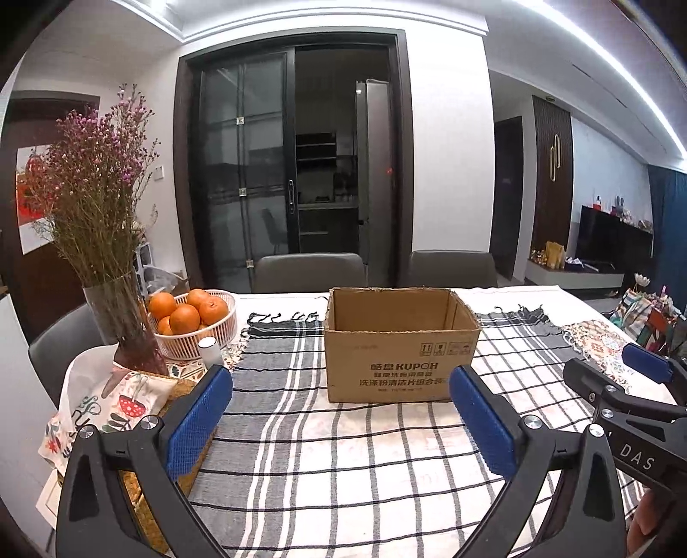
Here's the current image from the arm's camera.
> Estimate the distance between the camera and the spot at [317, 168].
345.1cm.
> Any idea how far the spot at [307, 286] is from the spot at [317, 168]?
Close to 312.1cm.
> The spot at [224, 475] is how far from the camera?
Around 27.7cm.
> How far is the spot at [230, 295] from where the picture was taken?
Close to 66.9cm.
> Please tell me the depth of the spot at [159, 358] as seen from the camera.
Close to 43.9cm.
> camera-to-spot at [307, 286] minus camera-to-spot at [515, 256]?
Estimated -185.7cm.
